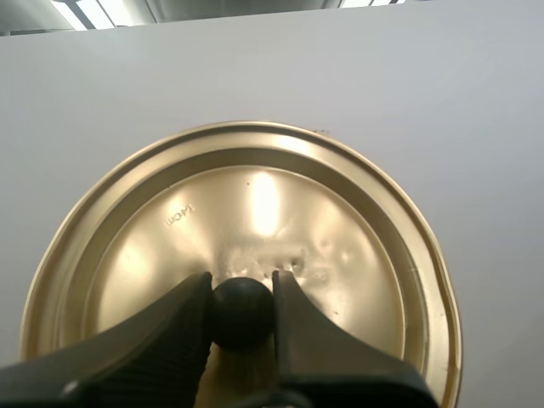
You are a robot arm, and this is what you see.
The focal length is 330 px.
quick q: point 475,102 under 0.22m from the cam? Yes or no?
no
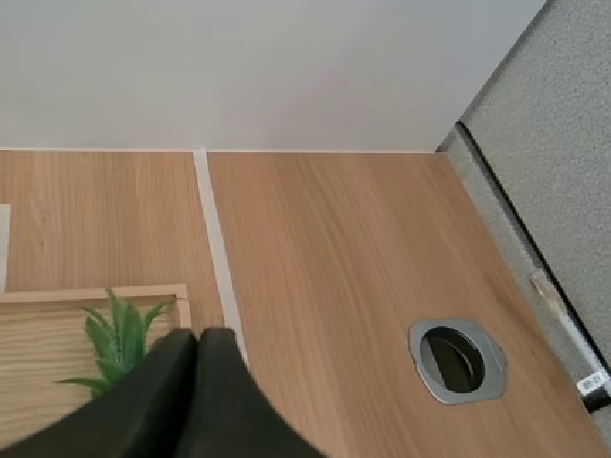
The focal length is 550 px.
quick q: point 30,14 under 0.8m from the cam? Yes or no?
yes
